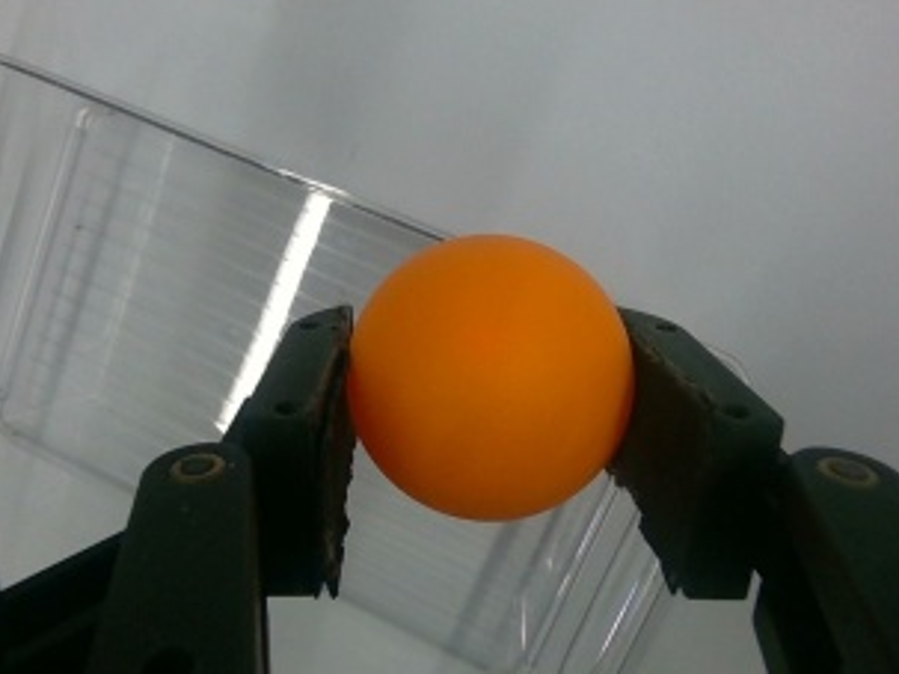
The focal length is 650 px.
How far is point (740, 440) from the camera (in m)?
0.06
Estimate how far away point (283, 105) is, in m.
0.25
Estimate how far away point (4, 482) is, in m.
0.30
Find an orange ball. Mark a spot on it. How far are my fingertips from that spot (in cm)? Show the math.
Where the fingertips would meet: pixel (479, 360), depth ≈ 11.4 cm
Orange ball: pixel (491, 360), depth ≈ 7.3 cm
Ahead = object depth - fingertip depth = 7.3 - 11.4 = -4.1 cm
Right of the fingertips ≈ -0.2 cm
Down from the fingertips ≈ -0.3 cm
Straight-line distance = √(ahead² + right² + down²) = √((-4.1)² + (-0.2)² + (-0.3)²) = 4.1 cm
